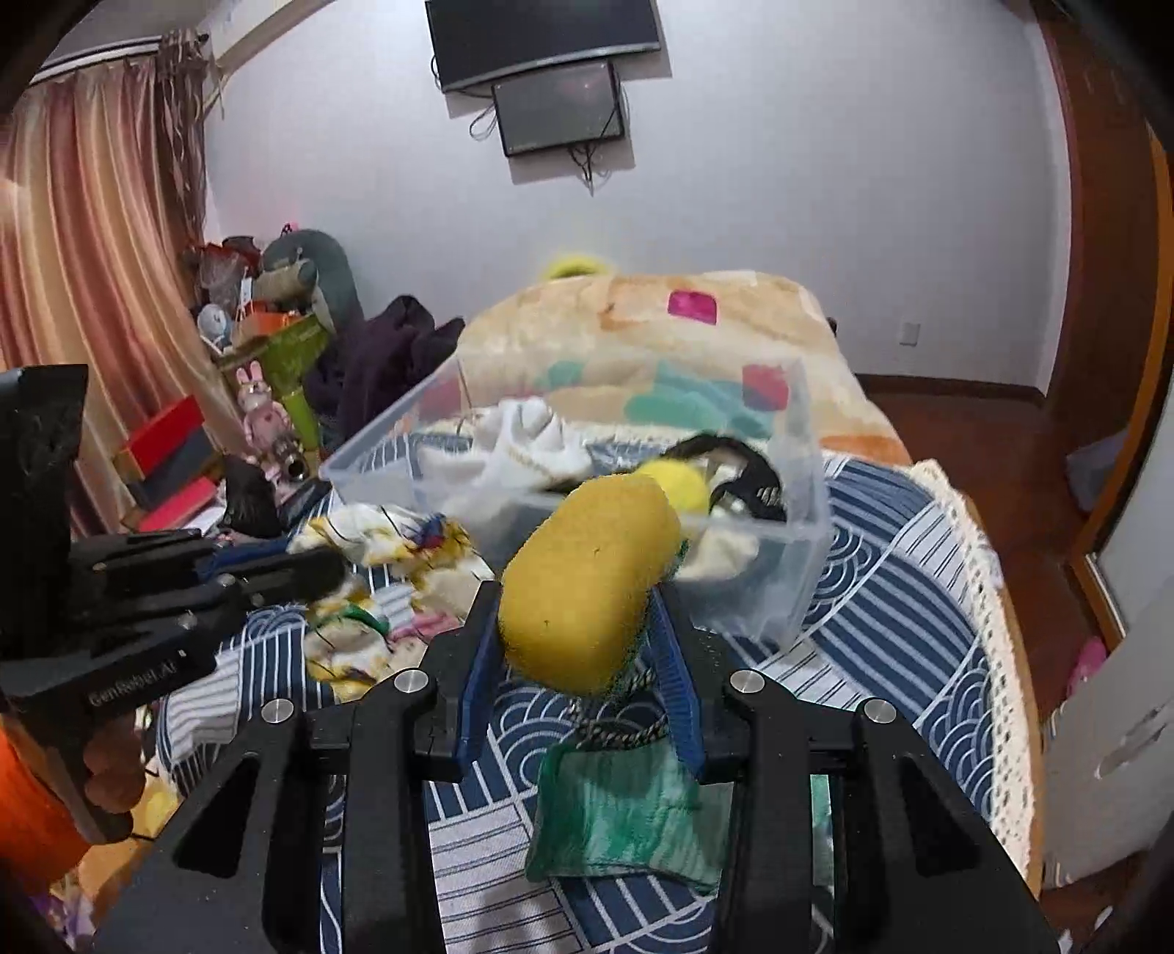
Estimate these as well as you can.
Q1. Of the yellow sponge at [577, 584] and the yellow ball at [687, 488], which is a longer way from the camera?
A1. The yellow ball

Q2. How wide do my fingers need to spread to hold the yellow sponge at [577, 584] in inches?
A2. Approx. 1.4 in

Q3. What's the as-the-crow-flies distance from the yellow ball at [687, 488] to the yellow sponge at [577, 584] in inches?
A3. Approx. 4.6 in

